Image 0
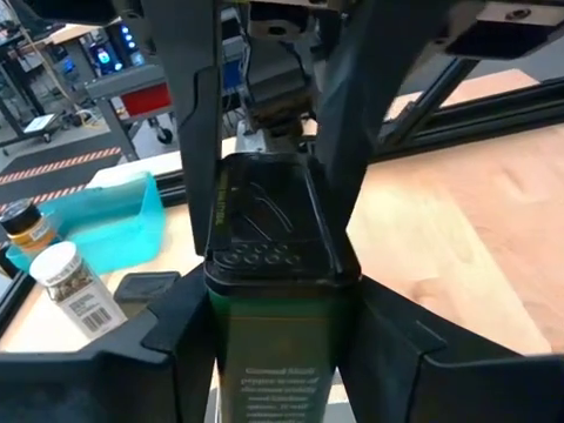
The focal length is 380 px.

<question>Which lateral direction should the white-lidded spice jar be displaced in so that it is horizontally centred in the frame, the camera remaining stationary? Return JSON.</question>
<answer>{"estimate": "right"}</answer>
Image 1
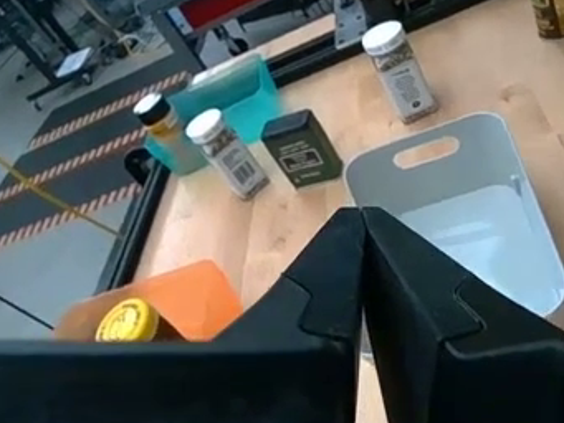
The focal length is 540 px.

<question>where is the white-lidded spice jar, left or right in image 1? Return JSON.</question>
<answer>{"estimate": "right"}</answer>
